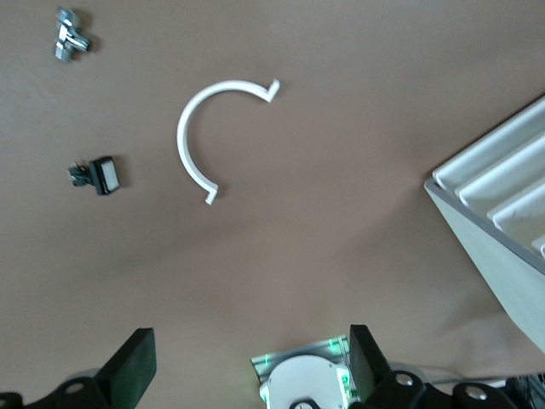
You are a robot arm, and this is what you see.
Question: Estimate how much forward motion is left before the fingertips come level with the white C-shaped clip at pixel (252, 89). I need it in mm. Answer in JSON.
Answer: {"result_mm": 288}

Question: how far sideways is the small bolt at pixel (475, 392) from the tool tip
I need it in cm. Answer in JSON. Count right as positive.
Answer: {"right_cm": 6.8}

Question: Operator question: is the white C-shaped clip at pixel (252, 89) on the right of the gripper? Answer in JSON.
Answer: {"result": false}

